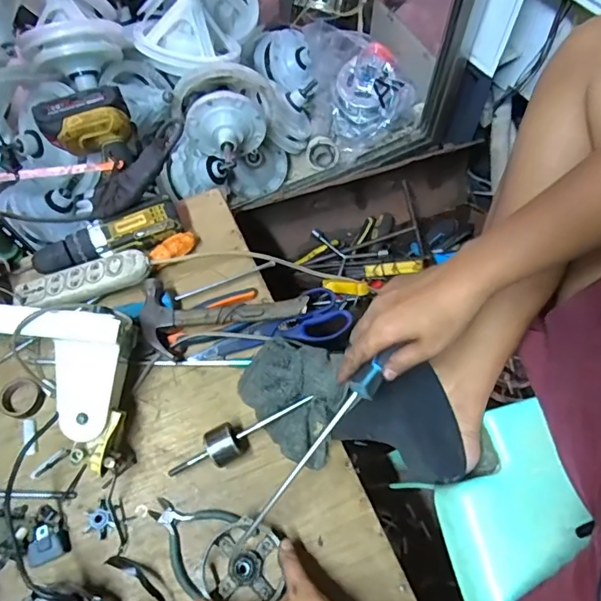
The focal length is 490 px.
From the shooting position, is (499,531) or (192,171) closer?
(499,531)

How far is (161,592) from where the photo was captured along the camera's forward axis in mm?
508

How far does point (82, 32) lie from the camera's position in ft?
2.182

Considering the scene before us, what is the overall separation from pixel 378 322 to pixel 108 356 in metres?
0.294

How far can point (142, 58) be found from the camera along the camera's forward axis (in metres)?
0.764

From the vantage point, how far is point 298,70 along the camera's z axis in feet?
3.063

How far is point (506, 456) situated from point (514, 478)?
21mm

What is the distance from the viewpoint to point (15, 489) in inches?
21.37

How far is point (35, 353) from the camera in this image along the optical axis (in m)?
0.617

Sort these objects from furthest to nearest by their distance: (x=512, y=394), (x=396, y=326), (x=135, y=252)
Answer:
(x=512, y=394), (x=135, y=252), (x=396, y=326)

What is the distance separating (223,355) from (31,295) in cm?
25.5

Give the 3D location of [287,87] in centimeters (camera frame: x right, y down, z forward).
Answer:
(-2.4, -40.2, 93.1)

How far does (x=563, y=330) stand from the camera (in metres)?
0.438

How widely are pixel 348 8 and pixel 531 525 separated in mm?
927

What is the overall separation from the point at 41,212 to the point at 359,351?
58.8 centimetres

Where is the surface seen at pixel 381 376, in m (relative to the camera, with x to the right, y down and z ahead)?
(0.074, 0.070, 0.452)

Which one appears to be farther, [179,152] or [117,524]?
[179,152]

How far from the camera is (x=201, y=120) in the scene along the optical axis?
75.4cm

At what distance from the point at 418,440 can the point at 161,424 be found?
0.296 m

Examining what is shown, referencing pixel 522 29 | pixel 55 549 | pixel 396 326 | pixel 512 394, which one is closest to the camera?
pixel 396 326

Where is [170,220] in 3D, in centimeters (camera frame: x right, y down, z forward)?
(-17.0, -10.4, 64.6)

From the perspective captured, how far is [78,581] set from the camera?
50.9cm
